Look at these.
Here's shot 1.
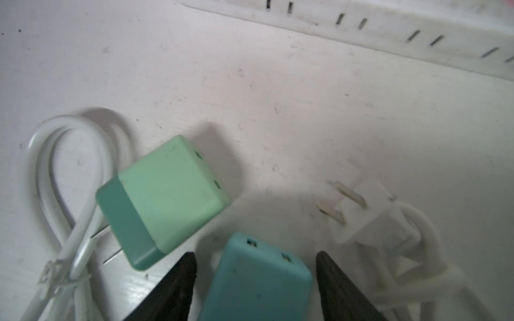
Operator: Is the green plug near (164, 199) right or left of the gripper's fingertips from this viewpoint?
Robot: left
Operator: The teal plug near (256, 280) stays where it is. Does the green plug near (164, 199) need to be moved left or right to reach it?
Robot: right
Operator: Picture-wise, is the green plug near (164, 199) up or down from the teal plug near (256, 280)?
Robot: up
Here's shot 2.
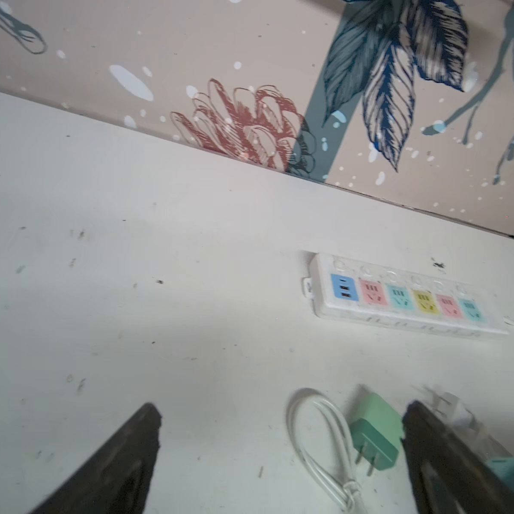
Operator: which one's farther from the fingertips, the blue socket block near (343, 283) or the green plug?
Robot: the blue socket block
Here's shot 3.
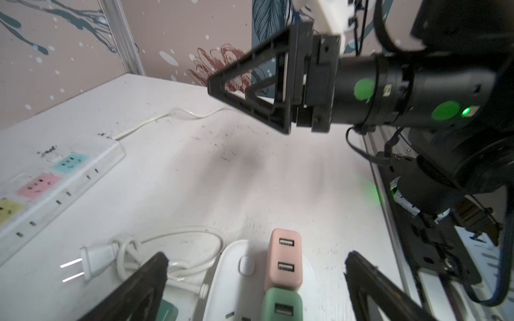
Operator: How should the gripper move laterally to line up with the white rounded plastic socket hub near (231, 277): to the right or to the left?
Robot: left
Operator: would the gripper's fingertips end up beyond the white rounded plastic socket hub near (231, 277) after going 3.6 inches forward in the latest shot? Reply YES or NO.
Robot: YES
